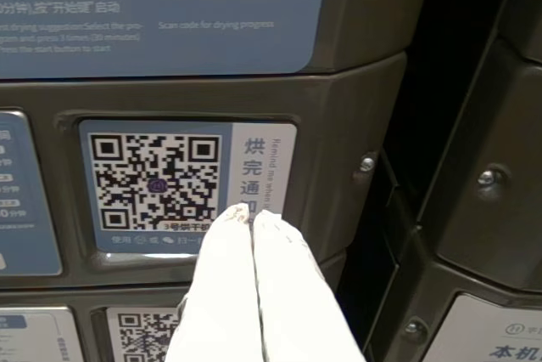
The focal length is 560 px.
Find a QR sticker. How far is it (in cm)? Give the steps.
Location: (155, 168)
Opposite edges: (94, 182), (219, 182)
Size in pixels = 219 - 94 = 125 px
True size ≈ 6.0 cm
Depth = focal length · true size / size in pixels = 560 · 6.0 / 125 = 26.9 cm
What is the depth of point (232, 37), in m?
0.219
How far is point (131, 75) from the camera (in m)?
0.227
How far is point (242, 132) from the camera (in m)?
0.252
